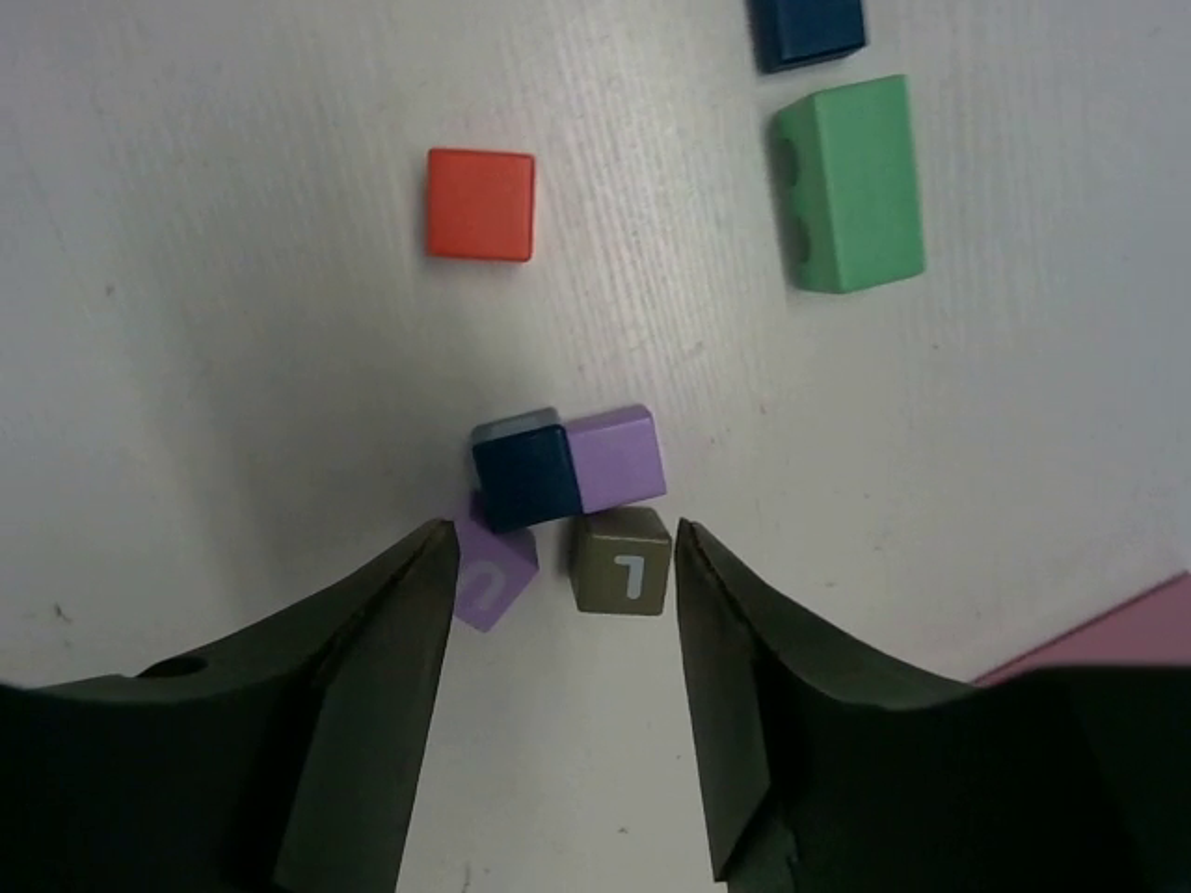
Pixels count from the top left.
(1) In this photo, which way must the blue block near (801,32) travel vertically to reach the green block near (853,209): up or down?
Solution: Down.
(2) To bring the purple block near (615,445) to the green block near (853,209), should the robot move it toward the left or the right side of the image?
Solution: Right.
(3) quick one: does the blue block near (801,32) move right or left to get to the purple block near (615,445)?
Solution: Left.
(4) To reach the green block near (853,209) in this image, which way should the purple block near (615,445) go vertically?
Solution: Up.
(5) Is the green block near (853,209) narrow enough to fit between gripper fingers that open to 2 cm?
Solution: No.
